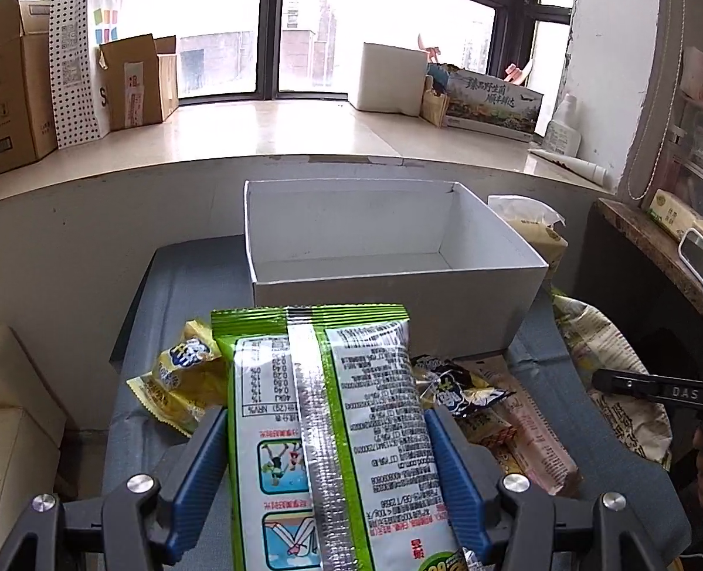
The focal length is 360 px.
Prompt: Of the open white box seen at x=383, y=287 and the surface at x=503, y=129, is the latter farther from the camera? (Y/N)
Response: Y

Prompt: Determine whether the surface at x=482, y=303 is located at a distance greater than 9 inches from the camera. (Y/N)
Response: Y

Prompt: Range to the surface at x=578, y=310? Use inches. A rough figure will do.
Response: 11 inches

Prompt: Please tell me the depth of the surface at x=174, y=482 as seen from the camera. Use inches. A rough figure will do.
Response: 3 inches

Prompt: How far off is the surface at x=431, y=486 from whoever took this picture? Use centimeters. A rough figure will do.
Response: 9 centimeters

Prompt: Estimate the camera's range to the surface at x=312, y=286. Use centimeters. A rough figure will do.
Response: 26 centimeters

